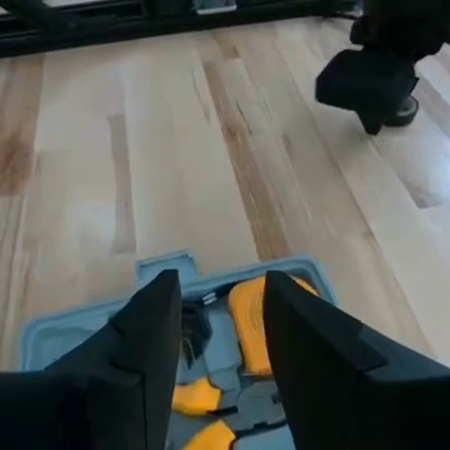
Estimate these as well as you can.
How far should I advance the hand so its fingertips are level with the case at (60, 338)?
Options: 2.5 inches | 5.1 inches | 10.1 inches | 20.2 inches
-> 5.1 inches
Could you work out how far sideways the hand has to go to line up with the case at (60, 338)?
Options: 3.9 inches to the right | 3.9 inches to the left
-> 3.9 inches to the left
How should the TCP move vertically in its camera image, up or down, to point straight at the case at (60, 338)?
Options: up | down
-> down
